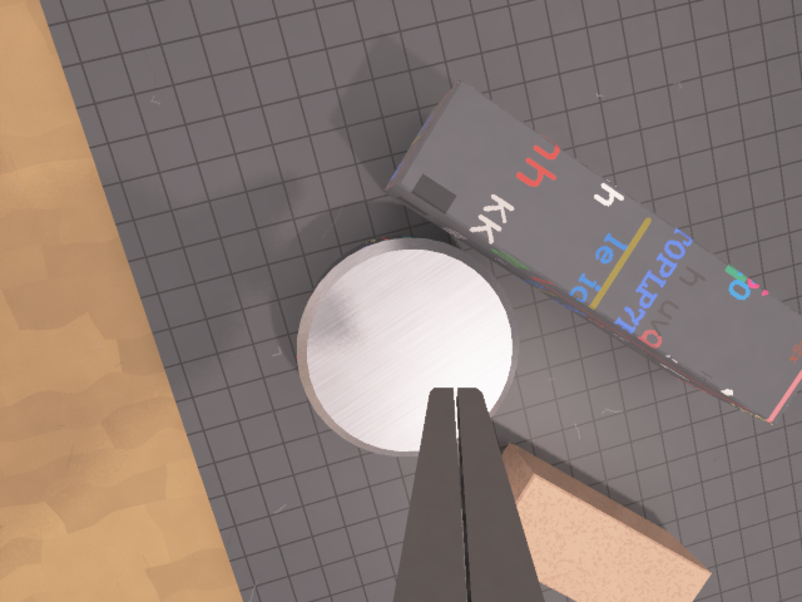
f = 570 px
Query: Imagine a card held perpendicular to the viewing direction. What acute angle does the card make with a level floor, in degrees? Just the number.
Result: 11
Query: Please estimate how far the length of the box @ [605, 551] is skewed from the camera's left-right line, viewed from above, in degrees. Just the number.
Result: 32
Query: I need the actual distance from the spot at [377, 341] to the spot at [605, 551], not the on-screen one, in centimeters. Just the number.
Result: 13.0
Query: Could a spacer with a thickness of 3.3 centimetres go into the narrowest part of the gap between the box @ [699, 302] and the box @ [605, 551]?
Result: yes
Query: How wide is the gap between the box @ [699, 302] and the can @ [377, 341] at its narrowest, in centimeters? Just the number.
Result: 0.5
